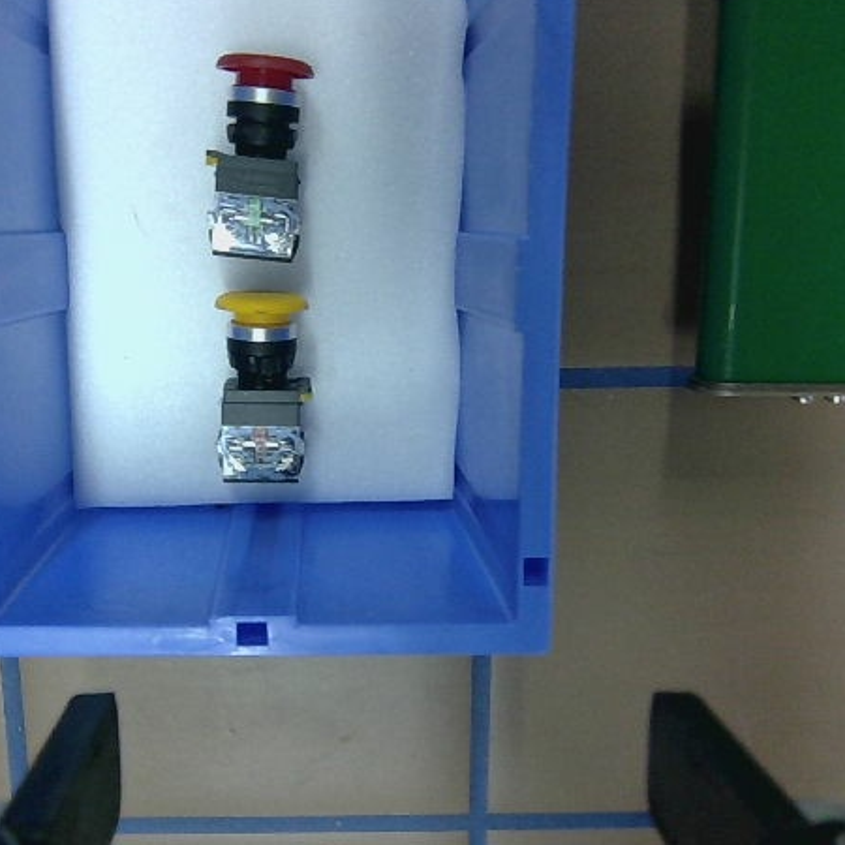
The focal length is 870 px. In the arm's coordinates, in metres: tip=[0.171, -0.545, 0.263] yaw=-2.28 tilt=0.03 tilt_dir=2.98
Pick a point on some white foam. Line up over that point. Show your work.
White foam: pixel (145, 14)
Where the gripper would land: (346, 453)
Error right in the picture ≈ -0.079 m
Error up in the picture ≈ 0.186 m
Picture right, in the arm's axes = (cos(yaw), sin(yaw)) = (cos(-2.28), sin(-2.28)) = (-0.651, -0.759)
Picture up, in the arm's axes = (-sin(yaw), cos(yaw)) = (0.759, -0.651)
Move = error right * picture right + error up * picture up = -0.079 * (-0.651, -0.759) + 0.186 * (0.759, -0.651) = (0.193, -0.061) m
Goal = tip + move = (0.171, -0.545) + (0.193, -0.061) = (0.364, -0.606) m
Distance to move = sqrt(0.193^2 + (-0.061)^2) = 0.202 m
Already lined up (within 0.02 m)? 0.202 >= 0.02, so no
